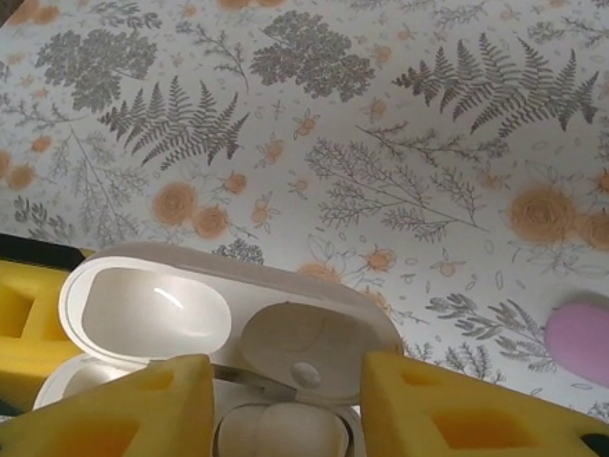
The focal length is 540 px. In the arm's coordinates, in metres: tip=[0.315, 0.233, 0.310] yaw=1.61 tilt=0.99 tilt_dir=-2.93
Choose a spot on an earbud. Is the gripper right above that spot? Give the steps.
Earbud: pixel (285, 449)
Spot straight below the gripper: (286, 379)
Offset right in the image ≈ 0.000 m
Offset up in the image ≈ -0.010 m
Image right, in the arm's axes = (cos(yaw), sin(yaw)) = (cos(1.61), sin(1.61)) = (-0.039, 0.999)
Image up, in the arm's axes = (-sin(yaw), cos(yaw)) = (-0.999, -0.039)
Move = offset right · image right + offset up · image up = 0.000 · (-0.039, 0.999) + (-0.010) · (-0.999, -0.039) = (0.010, 0.000) m
Goal = tip + move = (0.315, 0.233) + (0.010, 0.000) = (0.325, 0.233) m
Distance to move = √(0.010² + 0.000²) = 0.010 m
Lined up (within 0.02 m)? 0.010 < 0.02, so yes
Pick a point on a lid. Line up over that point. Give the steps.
Lid: pixel (141, 303)
Spot straight below the gripper: (286, 379)
Offset right in the image ≈ -0.023 m
Offset up in the image ≈ 0.012 m
Image right, in the arm's axes = (cos(yaw), sin(yaw)) = (cos(1.61), sin(1.61)) = (-0.039, 0.999)
Image up, in the arm's axes = (-sin(yaw), cos(yaw)) = (-0.999, -0.039)
Move = offset right · image right + offset up · image up = -0.023 · (-0.039, 0.999) + 0.012 · (-0.999, -0.039) = (-0.011, -0.023) m
Goal = tip + move = (0.315, 0.233) + (-0.011, -0.023) = (0.304, 0.210) m
Distance to move = √((-0.011)² + (-0.023)²) = 0.025 m
Lined up to begin with (within 0.02 m)? 0.025 ≥ 0.02, so no
